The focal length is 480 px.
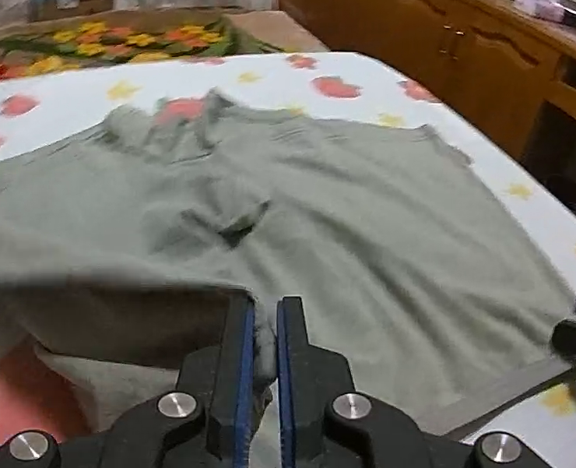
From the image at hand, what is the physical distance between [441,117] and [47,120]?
36.6 centimetres

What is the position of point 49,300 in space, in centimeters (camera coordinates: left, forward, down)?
(9.5, 17.6, 2.8)

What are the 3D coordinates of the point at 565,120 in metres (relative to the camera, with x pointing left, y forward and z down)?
(-0.864, 1.285, -0.333)

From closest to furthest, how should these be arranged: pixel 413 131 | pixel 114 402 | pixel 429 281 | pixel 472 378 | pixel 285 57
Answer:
pixel 114 402 → pixel 472 378 → pixel 429 281 → pixel 413 131 → pixel 285 57

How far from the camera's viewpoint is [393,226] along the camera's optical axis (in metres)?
0.303

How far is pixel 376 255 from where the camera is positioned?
0.900 ft

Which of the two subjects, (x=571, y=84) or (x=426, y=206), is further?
(x=571, y=84)

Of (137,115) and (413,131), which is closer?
(137,115)

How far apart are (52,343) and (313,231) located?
0.155 metres

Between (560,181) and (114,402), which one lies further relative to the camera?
(560,181)

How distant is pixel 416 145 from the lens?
401mm

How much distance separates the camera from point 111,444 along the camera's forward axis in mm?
68

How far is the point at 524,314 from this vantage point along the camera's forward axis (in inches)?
10.15

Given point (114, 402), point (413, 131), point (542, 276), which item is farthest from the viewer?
point (413, 131)

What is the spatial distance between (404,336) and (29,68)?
41.95 inches

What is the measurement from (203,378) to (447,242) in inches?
9.83

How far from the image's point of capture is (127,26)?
47.98 inches

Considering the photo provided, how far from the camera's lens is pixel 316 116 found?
1.354 ft

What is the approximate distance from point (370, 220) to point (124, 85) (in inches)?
9.98

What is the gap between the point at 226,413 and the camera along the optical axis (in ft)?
0.261

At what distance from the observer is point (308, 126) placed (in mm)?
383

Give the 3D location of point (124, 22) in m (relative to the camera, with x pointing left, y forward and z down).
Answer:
(0.470, 1.234, -0.602)

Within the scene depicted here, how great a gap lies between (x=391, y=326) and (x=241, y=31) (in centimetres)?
128.0
